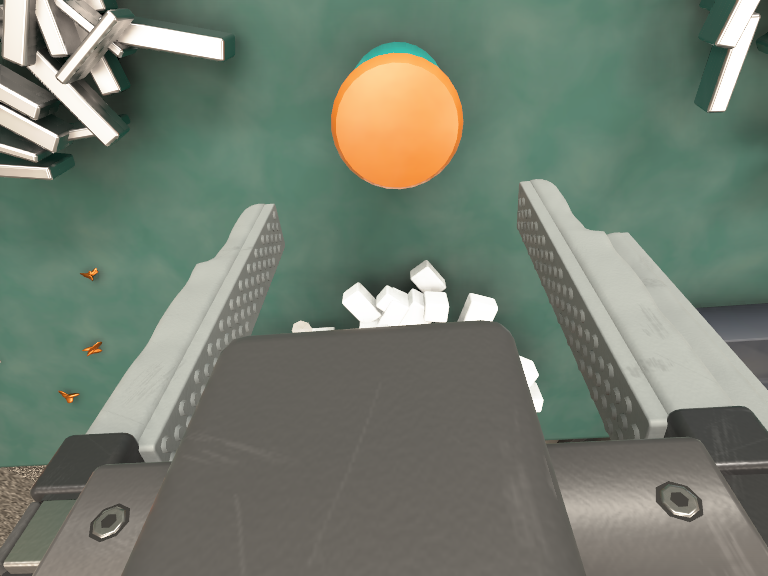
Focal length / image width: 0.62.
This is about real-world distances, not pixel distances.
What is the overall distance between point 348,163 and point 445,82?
0.206 ft

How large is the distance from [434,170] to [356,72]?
62 mm

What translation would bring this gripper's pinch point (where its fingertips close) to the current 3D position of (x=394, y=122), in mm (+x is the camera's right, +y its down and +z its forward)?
(1, -57, 74)

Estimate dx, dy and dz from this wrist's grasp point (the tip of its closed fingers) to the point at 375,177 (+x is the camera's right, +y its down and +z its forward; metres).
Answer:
(-0.009, -0.034, 0.093)

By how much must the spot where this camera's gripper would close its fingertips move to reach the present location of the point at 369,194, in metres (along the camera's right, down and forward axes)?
(-0.015, -0.043, 0.188)

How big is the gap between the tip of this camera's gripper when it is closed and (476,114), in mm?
189

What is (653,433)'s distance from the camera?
0.077 m

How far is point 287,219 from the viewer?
367 mm

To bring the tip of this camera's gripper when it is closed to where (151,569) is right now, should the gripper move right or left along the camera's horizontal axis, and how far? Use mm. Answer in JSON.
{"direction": "left", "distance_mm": 20}

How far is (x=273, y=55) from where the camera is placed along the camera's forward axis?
306 millimetres

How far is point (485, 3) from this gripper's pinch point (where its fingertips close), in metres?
0.196

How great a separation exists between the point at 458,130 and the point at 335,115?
0.063 metres

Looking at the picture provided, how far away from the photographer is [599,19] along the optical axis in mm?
291

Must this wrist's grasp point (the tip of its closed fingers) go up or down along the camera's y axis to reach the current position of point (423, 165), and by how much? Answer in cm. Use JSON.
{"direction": "up", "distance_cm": 3.9}

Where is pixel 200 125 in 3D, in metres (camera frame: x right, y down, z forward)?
(-0.125, -0.110, 0.330)

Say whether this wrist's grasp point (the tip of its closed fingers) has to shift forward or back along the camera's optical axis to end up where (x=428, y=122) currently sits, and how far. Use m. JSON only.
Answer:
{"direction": "forward", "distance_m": 0.074}

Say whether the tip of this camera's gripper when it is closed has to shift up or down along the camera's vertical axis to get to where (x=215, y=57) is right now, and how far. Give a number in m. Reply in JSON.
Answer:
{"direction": "up", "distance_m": 0.106}

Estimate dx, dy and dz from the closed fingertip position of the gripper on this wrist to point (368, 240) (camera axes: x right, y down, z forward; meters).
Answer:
(-0.016, -0.012, 0.209)

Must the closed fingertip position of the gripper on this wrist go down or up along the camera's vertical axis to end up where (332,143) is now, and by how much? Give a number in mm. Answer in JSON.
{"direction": "up", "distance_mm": 74}

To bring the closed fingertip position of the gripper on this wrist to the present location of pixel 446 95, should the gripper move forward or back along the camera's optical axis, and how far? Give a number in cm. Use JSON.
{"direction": "forward", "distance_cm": 7.0}
